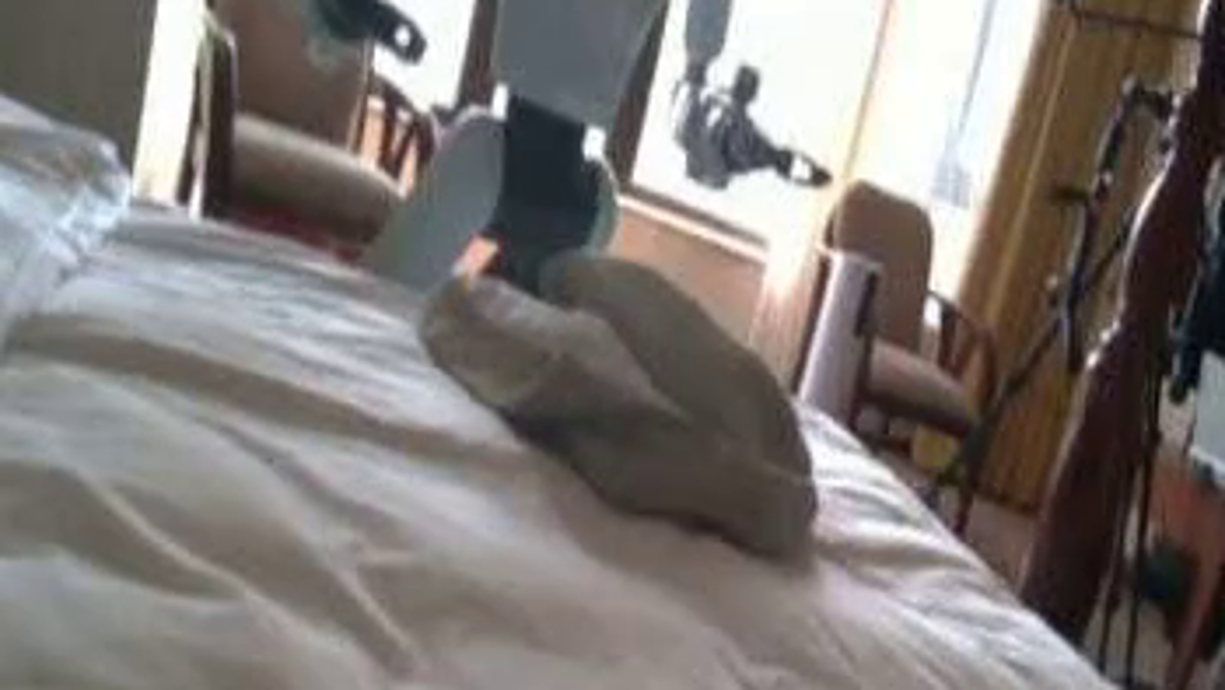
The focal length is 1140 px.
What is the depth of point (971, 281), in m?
5.07
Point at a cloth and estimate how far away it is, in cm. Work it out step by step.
Pixel: (617, 380)
Edge pixels: (502, 283), (811, 531)
Size in pixels = √((811 - 502)² + (531 - 283)²) = 396 px
Actual size ≈ 44.5 cm
Depth = focal length · actual size / size in pixels = 1140 · 44.5 / 396 = 128.1 cm
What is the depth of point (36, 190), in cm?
108.9
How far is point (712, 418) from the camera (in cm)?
123.2
